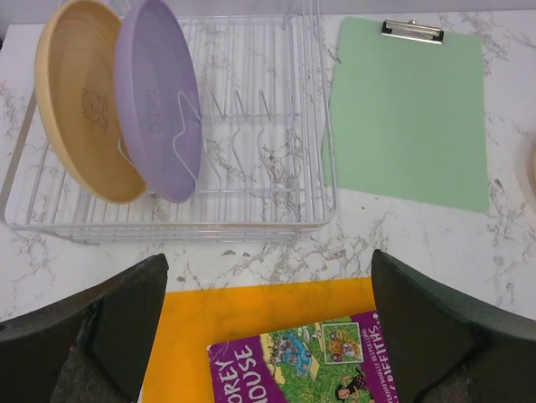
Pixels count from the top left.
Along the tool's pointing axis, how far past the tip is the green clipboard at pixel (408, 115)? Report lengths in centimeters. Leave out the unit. 34.5
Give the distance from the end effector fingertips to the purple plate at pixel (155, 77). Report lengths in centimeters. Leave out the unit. 28.3
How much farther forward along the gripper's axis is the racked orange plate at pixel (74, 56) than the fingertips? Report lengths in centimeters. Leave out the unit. 25.2
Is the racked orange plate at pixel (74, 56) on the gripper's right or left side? left
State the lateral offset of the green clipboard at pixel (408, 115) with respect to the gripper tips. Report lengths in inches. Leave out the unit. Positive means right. 7.6
